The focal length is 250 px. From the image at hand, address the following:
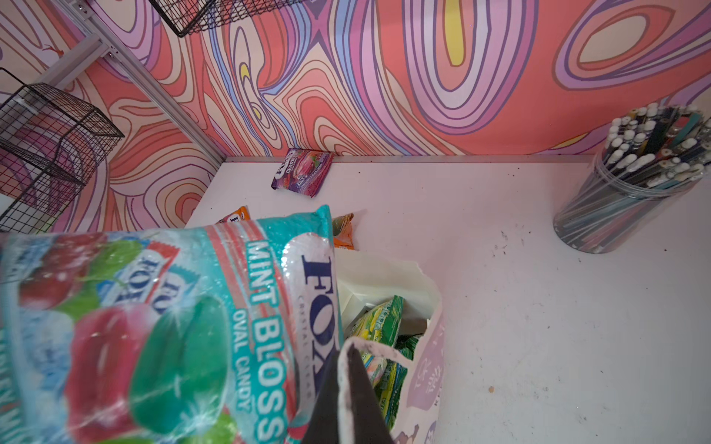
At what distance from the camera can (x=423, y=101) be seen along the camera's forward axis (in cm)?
49.1

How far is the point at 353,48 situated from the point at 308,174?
0.276 m

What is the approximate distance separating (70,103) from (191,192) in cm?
33.2

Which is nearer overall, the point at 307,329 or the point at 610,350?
the point at 307,329

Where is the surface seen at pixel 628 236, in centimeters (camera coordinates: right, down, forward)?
(39.4, 1.9, 34.0)

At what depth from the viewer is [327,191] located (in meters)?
0.619

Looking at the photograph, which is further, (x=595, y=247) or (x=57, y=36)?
(x=57, y=36)

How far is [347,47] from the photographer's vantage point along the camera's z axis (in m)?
0.455

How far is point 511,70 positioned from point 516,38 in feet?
0.150

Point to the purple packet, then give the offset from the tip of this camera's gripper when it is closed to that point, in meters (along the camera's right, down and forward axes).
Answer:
(303, 173), offset (-0.094, -0.165, 0.541)

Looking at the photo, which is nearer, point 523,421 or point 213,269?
point 213,269

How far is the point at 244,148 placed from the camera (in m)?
0.805

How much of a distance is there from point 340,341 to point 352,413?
0.201 ft

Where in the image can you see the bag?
[431, 369]

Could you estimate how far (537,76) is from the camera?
0.396 m

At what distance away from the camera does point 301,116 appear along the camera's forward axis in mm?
625

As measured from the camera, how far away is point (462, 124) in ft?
1.646

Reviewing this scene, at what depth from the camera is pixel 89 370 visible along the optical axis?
0.082m

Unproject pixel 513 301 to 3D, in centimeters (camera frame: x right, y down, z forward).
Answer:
(26.3, 11.5, 37.8)
